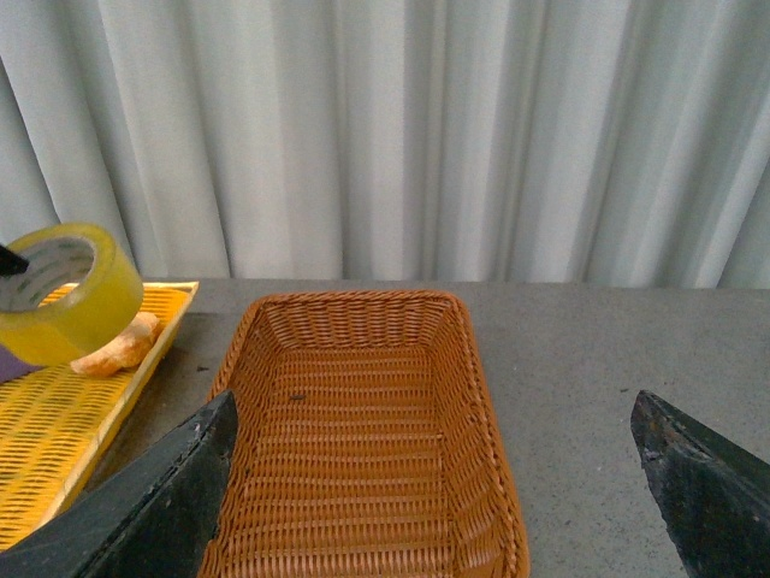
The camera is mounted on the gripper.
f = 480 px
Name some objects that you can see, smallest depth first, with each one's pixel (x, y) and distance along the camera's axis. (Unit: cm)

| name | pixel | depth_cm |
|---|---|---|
| brown basket | [368, 443] | 42.7 |
| yellow basket | [55, 422] | 45.6 |
| white curtain | [611, 142] | 63.1 |

